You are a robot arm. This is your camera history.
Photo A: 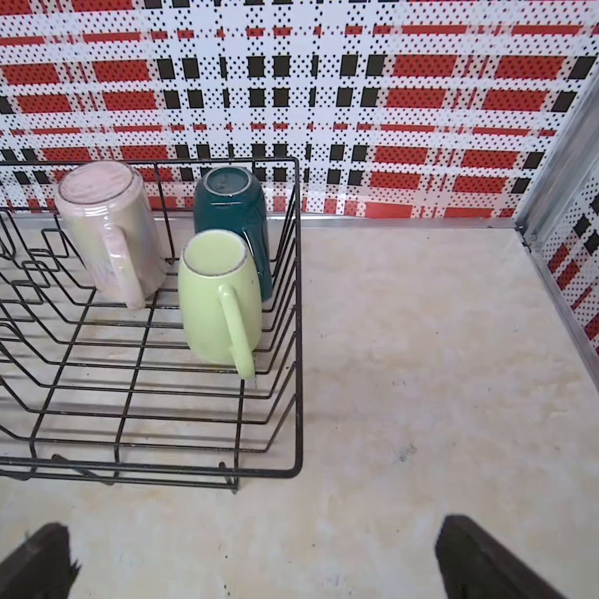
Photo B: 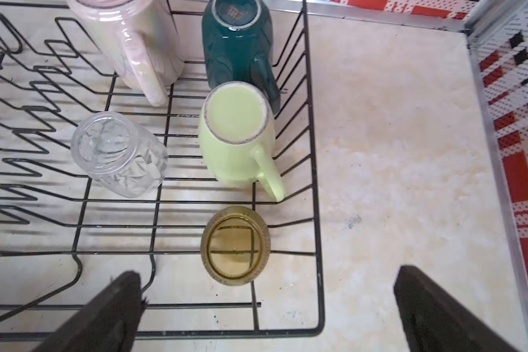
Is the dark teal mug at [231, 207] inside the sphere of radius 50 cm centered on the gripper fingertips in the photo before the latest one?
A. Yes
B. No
A
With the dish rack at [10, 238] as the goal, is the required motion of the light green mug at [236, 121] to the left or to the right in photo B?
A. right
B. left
B
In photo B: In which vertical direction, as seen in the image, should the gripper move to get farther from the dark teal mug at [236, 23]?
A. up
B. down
B
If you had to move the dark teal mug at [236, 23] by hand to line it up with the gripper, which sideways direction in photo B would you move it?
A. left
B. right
B
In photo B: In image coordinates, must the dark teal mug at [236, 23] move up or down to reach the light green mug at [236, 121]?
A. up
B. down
B
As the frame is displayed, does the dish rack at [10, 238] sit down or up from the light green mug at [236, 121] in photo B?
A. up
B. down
B
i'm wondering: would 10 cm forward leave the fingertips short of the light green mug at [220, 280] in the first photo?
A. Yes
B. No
A
